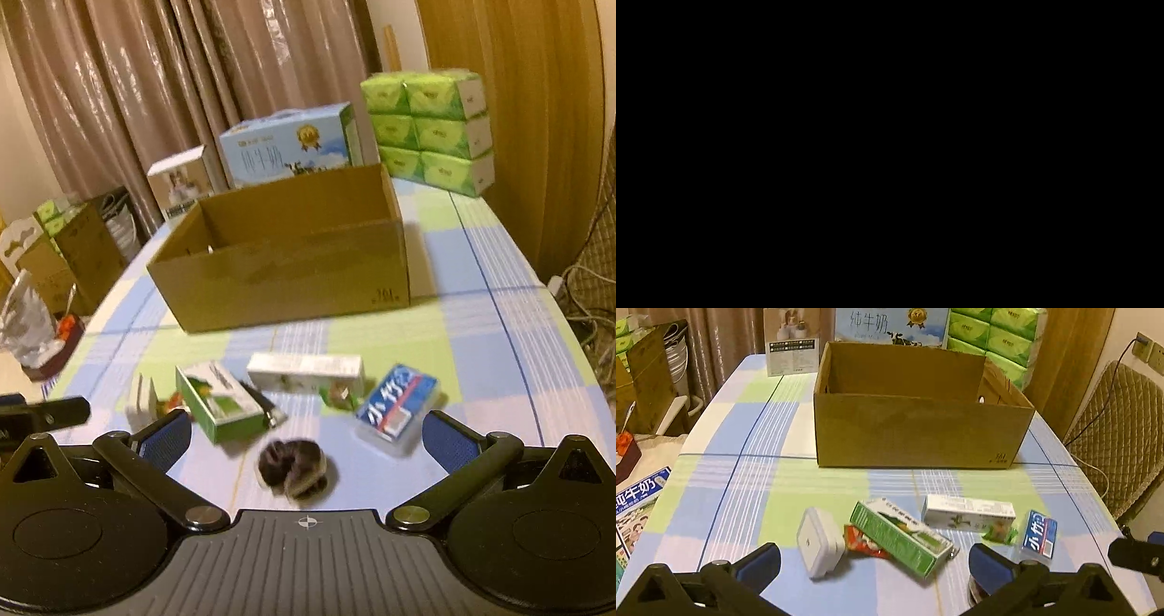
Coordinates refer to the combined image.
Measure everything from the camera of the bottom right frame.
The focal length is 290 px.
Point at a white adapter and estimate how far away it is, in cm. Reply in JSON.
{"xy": [819, 543], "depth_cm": 28.0}
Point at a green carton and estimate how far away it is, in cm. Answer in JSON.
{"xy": [903, 535], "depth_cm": 30.5}
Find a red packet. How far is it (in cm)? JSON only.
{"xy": [862, 541], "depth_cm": 32.8}
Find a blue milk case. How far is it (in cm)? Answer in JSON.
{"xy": [891, 317], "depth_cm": 61.3}
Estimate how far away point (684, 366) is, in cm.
122.3
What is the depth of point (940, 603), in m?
0.30
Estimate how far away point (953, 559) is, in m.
0.34
